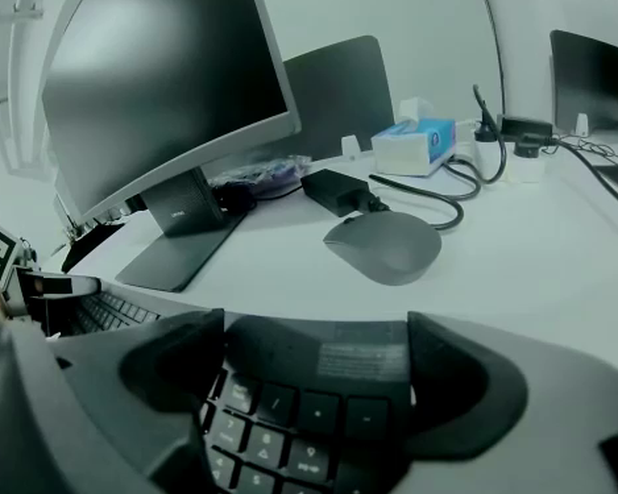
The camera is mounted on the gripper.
* **viewer distance to the spot at [394, 378]:** 83 mm
* **mouse position in the image:** [384, 245]
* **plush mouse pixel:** no plush mouse in this image
* **the spot at [382, 44] z-depth:** 331 mm
